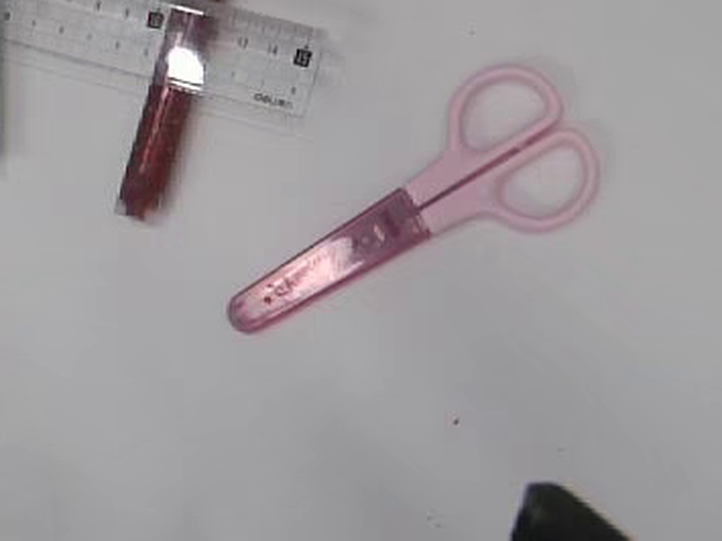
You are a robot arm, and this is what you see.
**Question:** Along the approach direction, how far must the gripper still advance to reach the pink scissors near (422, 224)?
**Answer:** About 194 millimetres, forward only.

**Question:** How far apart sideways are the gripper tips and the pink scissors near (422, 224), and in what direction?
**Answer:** My estimate is 60 millimetres to the right.

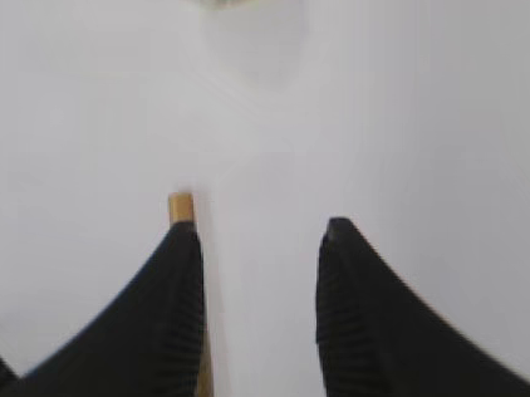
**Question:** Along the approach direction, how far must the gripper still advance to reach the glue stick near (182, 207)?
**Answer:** About 199 millimetres, forward only.

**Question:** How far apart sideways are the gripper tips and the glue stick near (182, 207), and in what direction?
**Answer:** My estimate is 38 millimetres to the left.

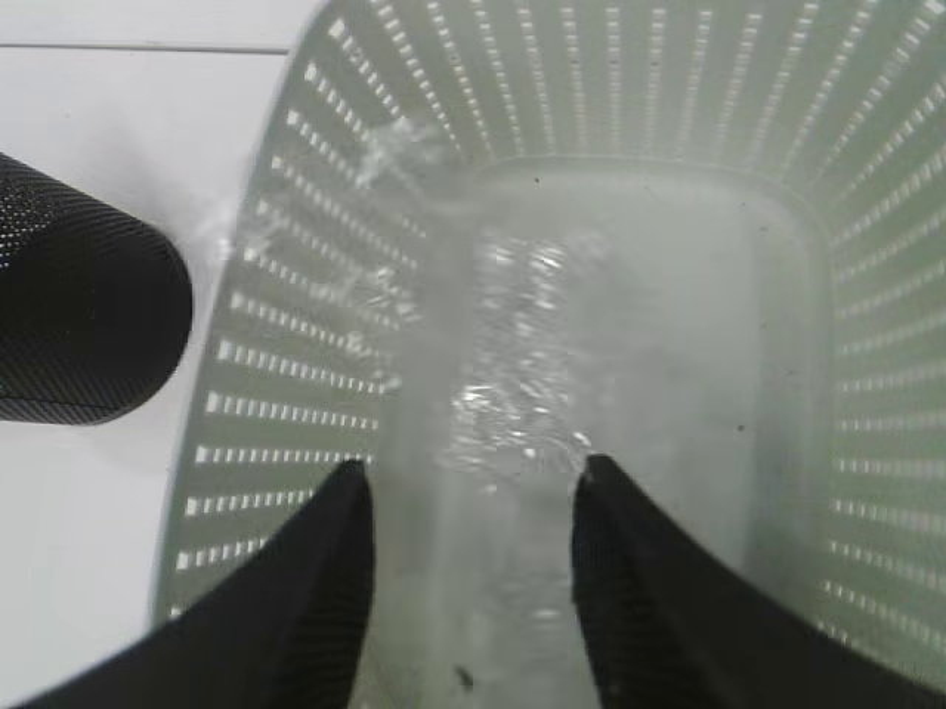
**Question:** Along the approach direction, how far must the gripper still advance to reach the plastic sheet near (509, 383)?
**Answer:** About 101 millimetres, forward only.

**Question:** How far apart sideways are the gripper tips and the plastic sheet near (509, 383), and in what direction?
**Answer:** My estimate is 14 millimetres to the right.

